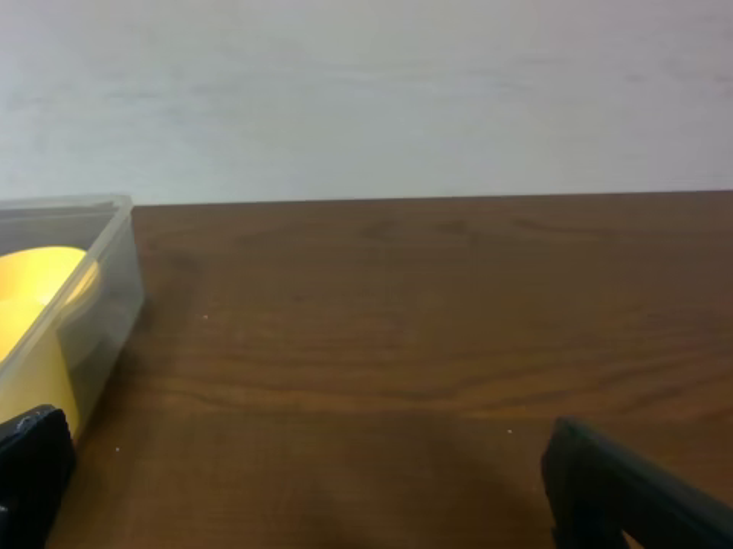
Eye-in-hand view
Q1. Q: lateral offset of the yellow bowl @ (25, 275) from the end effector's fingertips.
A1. Approximately 22.0 centimetres to the left.

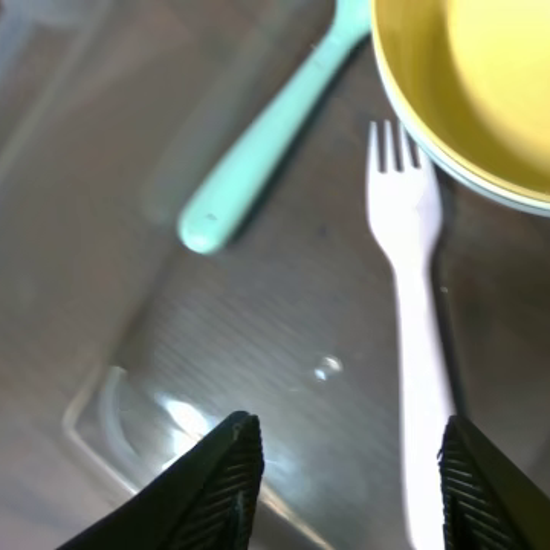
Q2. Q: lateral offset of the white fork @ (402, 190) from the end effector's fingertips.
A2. Approximately 2.0 centimetres to the right.

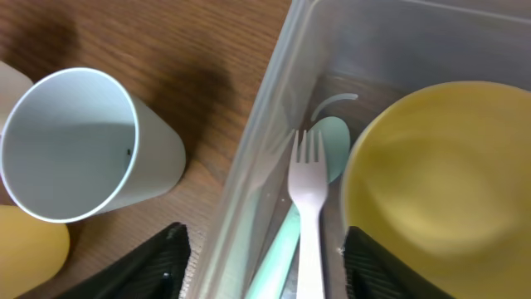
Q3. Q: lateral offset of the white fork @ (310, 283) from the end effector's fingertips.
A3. Approximately 3.0 centimetres to the right.

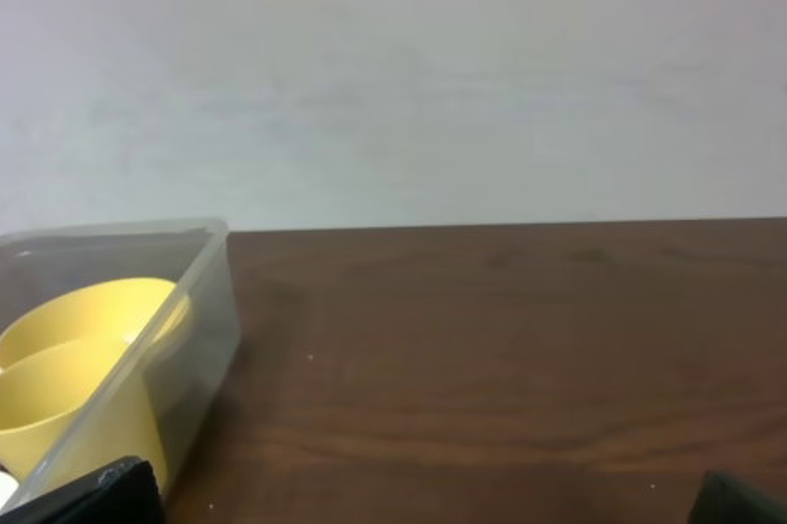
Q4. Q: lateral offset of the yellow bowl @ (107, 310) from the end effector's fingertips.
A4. Approximately 22.0 centimetres to the left.

